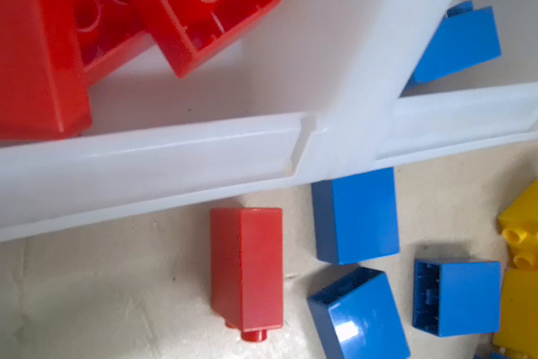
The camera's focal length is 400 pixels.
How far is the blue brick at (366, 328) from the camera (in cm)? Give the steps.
Actual size ≈ 3.5 cm
Opposite edges: (322, 343), (400, 317)
Size in the image = sqrt((400 - 322)^2 + (343 - 317)^2) = 82 px
Depth = focal length * actual size / size in the image = 400 * 3.5 / 82 = 17.1 cm
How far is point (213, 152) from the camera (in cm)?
11.4
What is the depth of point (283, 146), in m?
0.122
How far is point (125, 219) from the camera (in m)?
0.148
